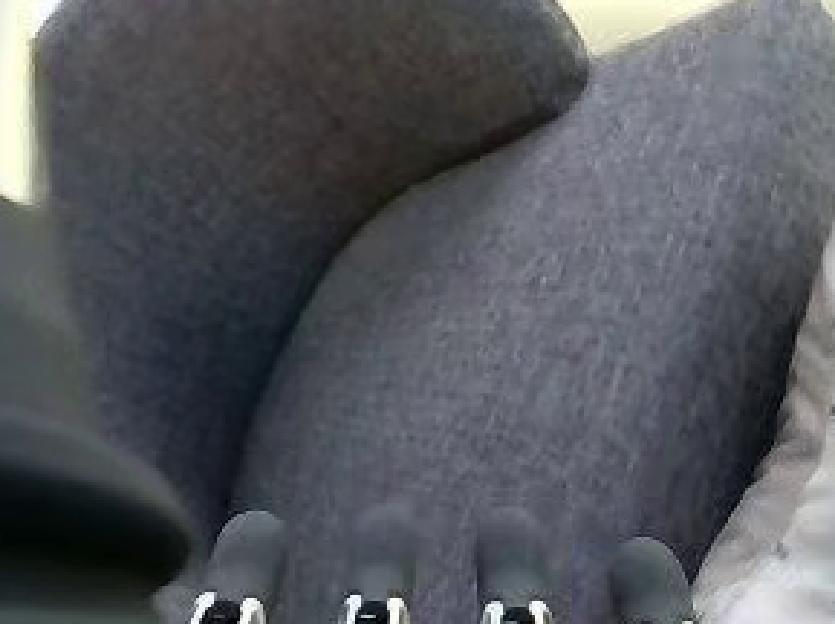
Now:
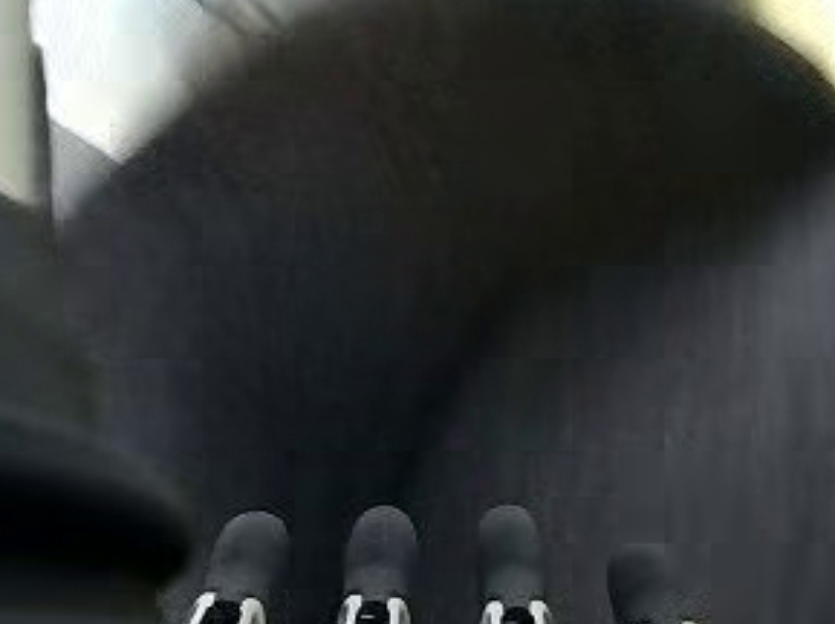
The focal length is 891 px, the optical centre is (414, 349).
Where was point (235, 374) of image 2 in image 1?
[118, 262]
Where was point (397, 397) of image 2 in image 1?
[260, 278]
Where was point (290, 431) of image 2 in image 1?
[169, 309]
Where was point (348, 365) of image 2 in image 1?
[216, 252]
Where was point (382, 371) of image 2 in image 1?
[246, 257]
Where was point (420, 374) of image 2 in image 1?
[279, 258]
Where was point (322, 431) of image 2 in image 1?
[197, 309]
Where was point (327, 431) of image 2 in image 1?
[202, 308]
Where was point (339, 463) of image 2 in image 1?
[213, 334]
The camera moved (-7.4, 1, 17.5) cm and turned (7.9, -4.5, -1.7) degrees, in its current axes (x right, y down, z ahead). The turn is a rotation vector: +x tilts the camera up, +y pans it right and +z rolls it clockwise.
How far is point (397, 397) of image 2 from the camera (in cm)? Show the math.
In image 1: (260, 278)
Lens distortion: small
With the camera's turn undone = (260, 278) rotated by (-7.9, 4.5, 1.7) degrees = (332, 398)
Shift in x = 332 - 397 = -65 px
Pixels from centre = 332 - 414 = -82 px
Depth = (focal length · move right - pixels from centre · move ahead) / shift = (891 · (-7.4) - (-82) · 17.5) / (-65) = (-6593.4 - (-1435)) / (-65) = -5158.4 / (-65) = 79.4 cm
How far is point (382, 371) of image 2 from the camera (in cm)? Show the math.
In image 1: (246, 257)
Lens distortion: small
With the camera's turn undone = (246, 257) rotated by (-7.9, 4.5, 1.7) degrees = (319, 377)
Shift in x = 319 - 382 = -63 px
Pixels from centre = 319 - 414 = -95 px
Depth = (focal length · move right - pixels from centre · move ahead) / shift = (891 · (-7.4) - (-95) · 17.5) / (-63) = (-6593.4 - (-1662.5)) / (-63) = -4930.9 / (-63) = 78.3 cm
